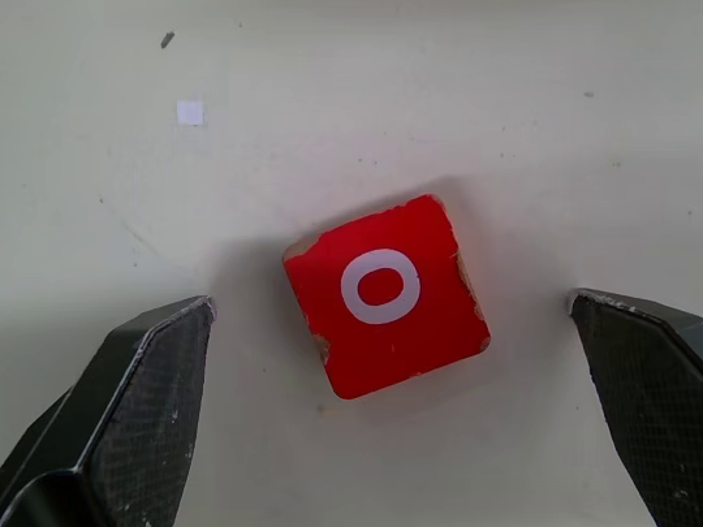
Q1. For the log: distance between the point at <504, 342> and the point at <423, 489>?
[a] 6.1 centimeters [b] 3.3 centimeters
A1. b

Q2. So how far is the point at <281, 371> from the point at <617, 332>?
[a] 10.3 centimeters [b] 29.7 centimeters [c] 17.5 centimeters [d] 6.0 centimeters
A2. d

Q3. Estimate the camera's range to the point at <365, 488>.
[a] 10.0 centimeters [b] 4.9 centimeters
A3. a

